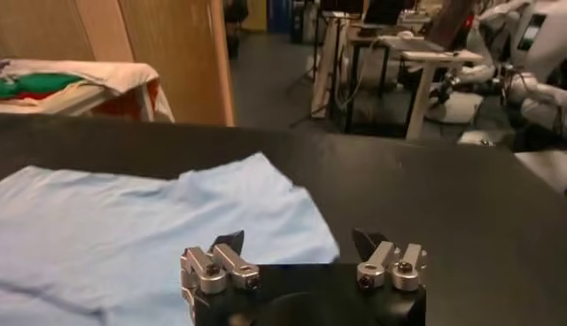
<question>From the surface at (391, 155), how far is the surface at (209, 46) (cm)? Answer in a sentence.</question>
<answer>The direct distance between the surface at (391, 155) and the surface at (209, 46) works out to 168.1 centimeters.</answer>
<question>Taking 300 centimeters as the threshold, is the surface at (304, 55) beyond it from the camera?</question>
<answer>yep</answer>
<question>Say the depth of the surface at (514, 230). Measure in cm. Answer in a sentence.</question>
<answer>From where the picture was taken, the surface at (514, 230) is about 41.2 centimeters away.</answer>
